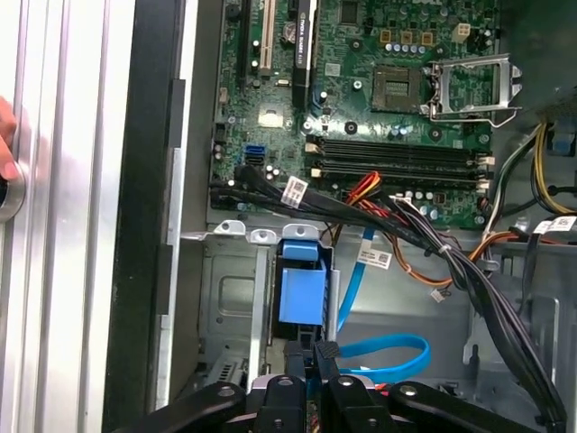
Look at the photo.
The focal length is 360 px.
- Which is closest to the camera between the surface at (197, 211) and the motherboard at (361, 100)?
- The surface at (197, 211)
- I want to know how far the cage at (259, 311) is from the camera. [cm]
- 17.6 centimeters
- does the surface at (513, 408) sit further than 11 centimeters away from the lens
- Yes
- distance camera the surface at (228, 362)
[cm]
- 31.3 centimeters
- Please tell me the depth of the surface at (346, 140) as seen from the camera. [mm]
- 310 millimeters
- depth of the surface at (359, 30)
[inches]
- 12.6 inches
